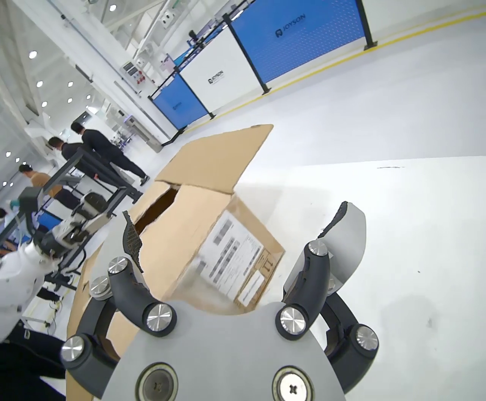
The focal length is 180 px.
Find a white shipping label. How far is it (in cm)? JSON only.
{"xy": [225, 259], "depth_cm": 23.2}
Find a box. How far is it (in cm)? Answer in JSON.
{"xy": [206, 252], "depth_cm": 21.3}
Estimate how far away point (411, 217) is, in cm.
22.2
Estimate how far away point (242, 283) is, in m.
0.257
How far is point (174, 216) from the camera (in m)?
0.276
